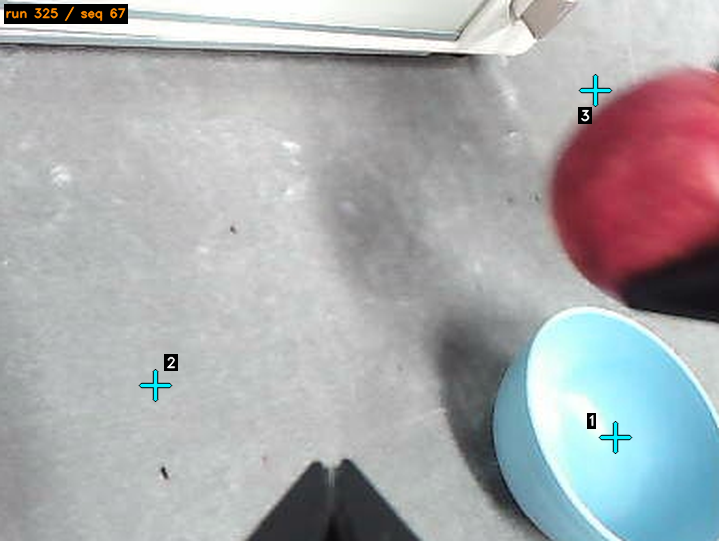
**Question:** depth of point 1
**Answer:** I'd estimate 435 millimetres.

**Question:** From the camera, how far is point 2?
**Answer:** Its depth is about 337 millimetres.

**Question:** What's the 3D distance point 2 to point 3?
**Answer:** Looks like 428 millimetres.

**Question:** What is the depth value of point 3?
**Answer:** I'd estimate 629 millimetres.

